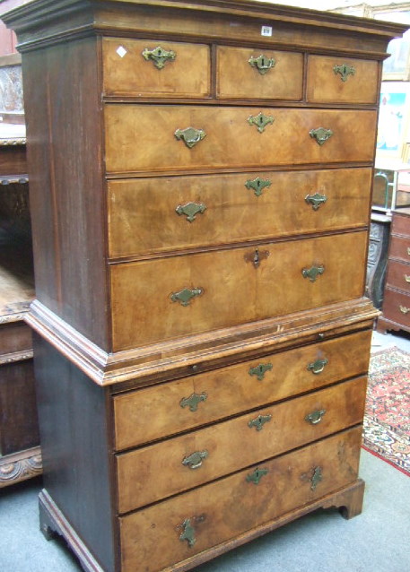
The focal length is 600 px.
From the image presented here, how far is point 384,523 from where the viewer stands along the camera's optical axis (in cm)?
234

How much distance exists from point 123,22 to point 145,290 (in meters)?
0.67

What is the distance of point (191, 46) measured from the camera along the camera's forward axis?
1.53 meters

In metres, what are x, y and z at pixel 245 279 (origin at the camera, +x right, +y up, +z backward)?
(0.12, 0.02, -1.82)

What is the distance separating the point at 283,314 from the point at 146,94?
0.84 metres

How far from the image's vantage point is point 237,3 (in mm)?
1538

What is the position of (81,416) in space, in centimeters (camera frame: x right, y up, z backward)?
(-38, -40, -183)

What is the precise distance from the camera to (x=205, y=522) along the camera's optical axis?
6.36ft

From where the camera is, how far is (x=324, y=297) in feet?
6.68

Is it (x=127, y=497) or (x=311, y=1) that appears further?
(x=311, y=1)

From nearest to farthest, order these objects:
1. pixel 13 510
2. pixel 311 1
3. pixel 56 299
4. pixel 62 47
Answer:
pixel 62 47, pixel 56 299, pixel 13 510, pixel 311 1

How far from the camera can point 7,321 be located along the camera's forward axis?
7.25 feet

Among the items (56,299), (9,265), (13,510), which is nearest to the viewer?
(56,299)

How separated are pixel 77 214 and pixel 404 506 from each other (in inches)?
70.4

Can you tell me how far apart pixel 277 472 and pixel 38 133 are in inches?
54.2

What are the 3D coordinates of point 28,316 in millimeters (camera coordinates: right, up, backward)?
(-603, -106, -2035)

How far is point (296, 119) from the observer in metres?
1.78

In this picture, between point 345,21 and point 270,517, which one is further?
point 270,517

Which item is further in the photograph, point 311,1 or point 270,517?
point 311,1

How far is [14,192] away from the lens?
10.2 feet

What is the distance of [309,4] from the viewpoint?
453 centimetres

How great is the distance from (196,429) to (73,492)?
1.69 ft

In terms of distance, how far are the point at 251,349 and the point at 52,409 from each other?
73 centimetres
